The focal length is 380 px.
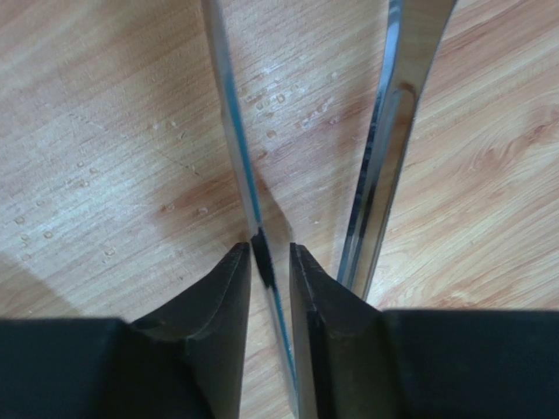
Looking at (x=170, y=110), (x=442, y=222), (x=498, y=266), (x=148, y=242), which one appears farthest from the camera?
(x=498, y=266)

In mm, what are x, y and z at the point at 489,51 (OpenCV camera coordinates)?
(75, -57, 135)

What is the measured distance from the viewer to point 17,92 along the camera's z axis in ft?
0.34

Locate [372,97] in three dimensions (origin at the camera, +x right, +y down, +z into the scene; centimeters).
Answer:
(3.3, -4.0, 13.3)

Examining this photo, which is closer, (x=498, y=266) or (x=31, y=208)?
(x=31, y=208)

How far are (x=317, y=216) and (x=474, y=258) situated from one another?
0.307ft

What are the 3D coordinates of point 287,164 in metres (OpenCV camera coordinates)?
(0.003, -0.017, 0.138)

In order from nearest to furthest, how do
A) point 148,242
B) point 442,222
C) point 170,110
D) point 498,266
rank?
point 170,110 < point 148,242 < point 442,222 < point 498,266

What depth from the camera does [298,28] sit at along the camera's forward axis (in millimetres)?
115

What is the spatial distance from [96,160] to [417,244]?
0.14 meters

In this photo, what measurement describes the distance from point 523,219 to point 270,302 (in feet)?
0.43

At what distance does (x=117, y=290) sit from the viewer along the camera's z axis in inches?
5.79

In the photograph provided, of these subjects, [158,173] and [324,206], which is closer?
[158,173]

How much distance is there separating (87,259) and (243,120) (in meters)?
0.08

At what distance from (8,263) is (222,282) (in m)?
0.09

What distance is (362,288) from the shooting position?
0.18 metres

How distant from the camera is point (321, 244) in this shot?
161 mm

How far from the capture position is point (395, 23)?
0.401ft

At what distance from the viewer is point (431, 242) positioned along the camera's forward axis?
17.7 centimetres

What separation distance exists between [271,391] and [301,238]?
10.1 cm

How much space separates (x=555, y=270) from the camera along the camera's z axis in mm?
213

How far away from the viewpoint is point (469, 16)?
0.13 meters

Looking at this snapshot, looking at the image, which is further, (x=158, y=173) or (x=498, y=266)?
(x=498, y=266)
